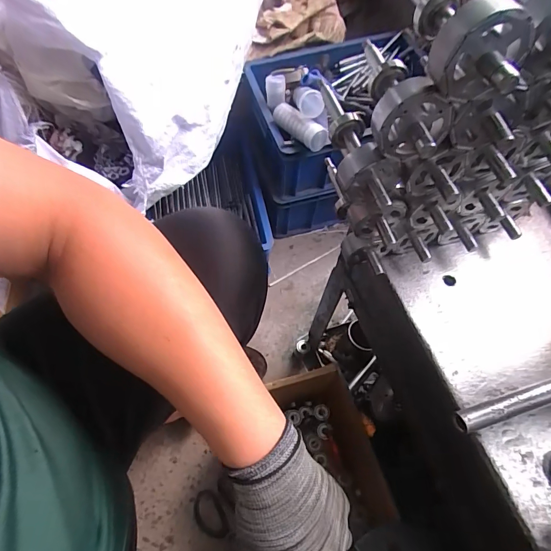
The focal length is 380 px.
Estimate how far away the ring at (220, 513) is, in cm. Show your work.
Opposite edges: (200, 491), (220, 539)
Real size ≈ 9.9 cm
Size in pixels = √((220 − 200)² + (539 − 491)²) = 52 px
Depth = focal length × real size ÷ size in pixels = 380 × 9.9 ÷ 52 = 72.3 cm
